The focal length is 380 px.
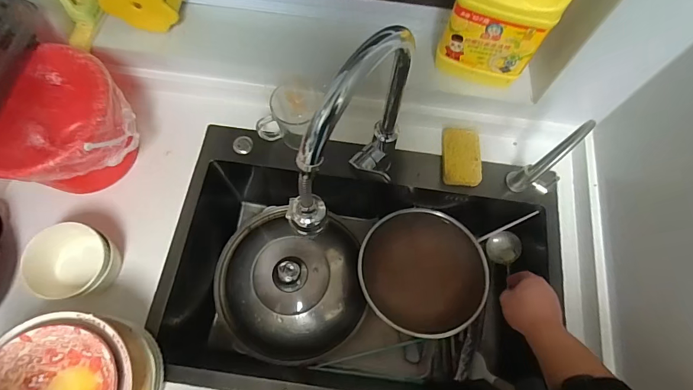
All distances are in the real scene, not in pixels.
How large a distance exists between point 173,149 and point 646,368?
0.94 m

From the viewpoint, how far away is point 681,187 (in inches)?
22.81

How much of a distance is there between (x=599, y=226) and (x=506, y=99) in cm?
27.4

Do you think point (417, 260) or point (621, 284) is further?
point (417, 260)

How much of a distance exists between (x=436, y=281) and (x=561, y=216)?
0.31 metres

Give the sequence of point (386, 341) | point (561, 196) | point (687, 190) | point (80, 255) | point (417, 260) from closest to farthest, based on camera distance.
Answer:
point (687, 190) → point (80, 255) → point (561, 196) → point (386, 341) → point (417, 260)

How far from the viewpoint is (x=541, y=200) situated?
2.300ft

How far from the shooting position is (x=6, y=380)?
484mm

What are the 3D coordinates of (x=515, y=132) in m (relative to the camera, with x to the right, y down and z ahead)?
(0.338, -0.124, 0.750)

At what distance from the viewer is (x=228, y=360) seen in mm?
774

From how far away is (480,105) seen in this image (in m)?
0.73

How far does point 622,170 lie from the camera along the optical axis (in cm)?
67.0

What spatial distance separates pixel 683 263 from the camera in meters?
0.59

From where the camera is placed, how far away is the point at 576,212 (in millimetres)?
693

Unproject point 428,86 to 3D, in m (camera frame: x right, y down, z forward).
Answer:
(0.166, -0.219, 0.756)

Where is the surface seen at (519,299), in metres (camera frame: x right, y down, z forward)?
(0.260, 0.155, 0.563)

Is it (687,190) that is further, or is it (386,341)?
(386,341)

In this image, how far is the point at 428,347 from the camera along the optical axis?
0.78 metres

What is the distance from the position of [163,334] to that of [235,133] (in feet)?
1.40

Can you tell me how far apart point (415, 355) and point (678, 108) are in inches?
24.31

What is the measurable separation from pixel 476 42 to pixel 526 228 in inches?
15.54

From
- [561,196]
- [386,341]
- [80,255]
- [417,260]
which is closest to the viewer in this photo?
[80,255]

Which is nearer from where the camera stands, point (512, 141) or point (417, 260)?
point (512, 141)
